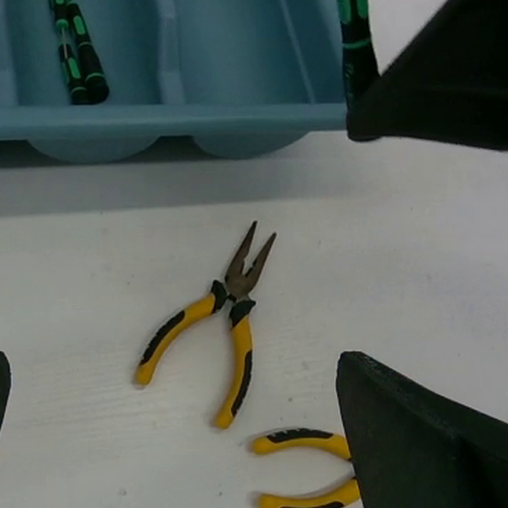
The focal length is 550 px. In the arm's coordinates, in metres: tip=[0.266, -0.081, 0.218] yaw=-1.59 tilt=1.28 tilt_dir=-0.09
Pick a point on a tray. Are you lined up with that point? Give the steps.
Tray: at (219, 49)
Where the gripper would land if it went straight down: (105, 454)
Gap right in the image ~ 0.076 m
Gap up in the image ~ 0.337 m
Image right, in the arm's axes = (cos(yaw), sin(yaw)) = (cos(-1.59), sin(-1.59)) = (-0.019, -1.000)
Image up, in the arm's axes = (-sin(yaw), cos(yaw)) = (1.000, -0.019)
Move = gap right * image right + gap up * image up = 0.076 * (-0.019, -1.000) + 0.337 * (1.000, -0.019) = (0.336, -0.082) m
Goal = tip + move = (0.266, -0.081) + (0.336, -0.082) = (0.602, -0.163) m
Length of the move = sqrt(0.336**2 + (-0.082)**2) = 0.346 m
Lined up (within 0.02 m)? 0.346 >= 0.02, so no
